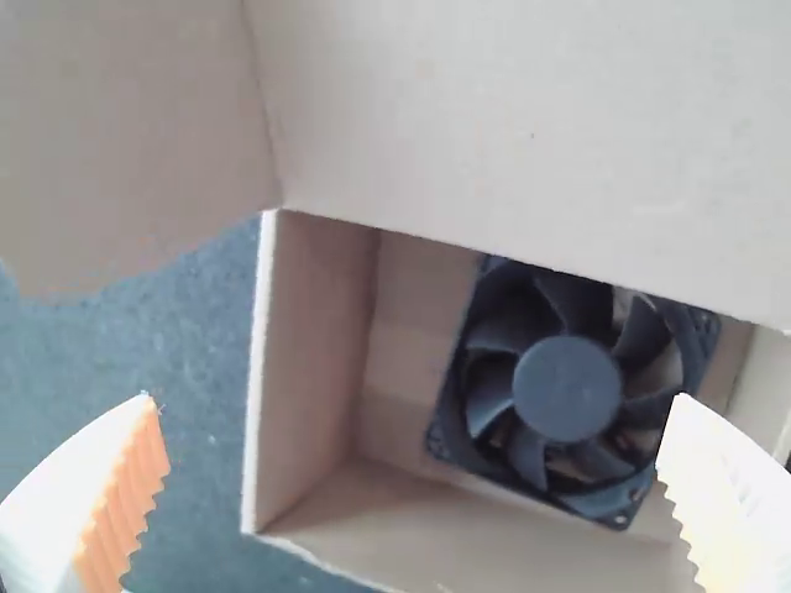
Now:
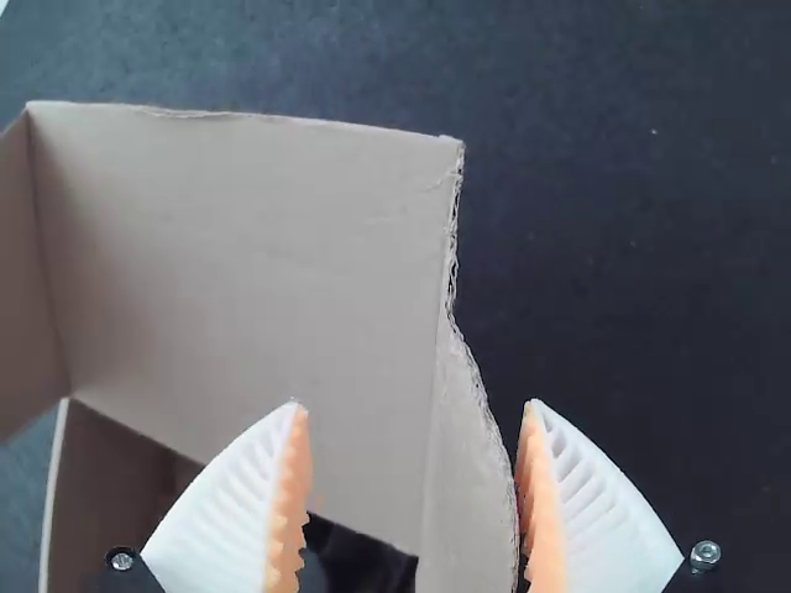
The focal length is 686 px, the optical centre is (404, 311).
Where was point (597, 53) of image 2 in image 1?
out of view
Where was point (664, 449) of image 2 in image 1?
out of view
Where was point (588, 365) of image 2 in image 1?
out of view
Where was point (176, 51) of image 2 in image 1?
out of view
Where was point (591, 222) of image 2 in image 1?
out of view
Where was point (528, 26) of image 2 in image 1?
out of view
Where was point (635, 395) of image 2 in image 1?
out of view
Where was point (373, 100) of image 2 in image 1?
out of view
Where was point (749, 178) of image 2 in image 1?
out of view
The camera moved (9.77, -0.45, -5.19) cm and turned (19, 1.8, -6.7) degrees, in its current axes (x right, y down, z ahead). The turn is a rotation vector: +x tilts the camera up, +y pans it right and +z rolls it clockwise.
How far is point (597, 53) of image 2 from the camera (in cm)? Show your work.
In image 1: out of view, so can't triangulate
Estimated depth ~ 30.4 cm
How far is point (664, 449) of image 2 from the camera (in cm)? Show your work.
In image 1: out of view, so can't triangulate
Estimated depth ~ 26.5 cm
